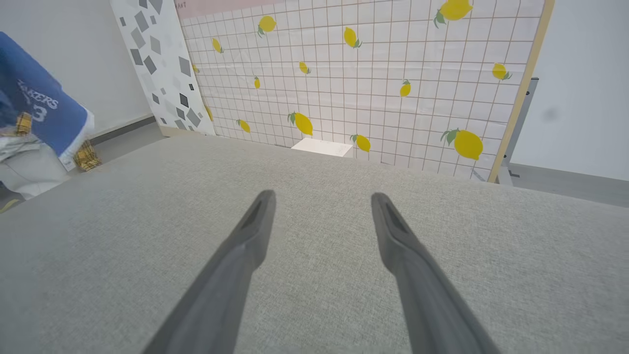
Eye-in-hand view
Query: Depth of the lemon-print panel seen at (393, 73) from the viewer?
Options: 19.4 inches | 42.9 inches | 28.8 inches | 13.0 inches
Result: 28.8 inches
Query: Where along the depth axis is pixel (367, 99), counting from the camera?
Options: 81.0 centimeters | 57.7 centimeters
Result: 81.0 centimeters
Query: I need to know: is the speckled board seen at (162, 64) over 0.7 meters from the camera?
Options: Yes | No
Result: Yes
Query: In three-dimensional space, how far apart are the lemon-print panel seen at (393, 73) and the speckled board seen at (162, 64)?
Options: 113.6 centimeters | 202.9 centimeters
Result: 113.6 centimeters
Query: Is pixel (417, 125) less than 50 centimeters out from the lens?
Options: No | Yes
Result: No
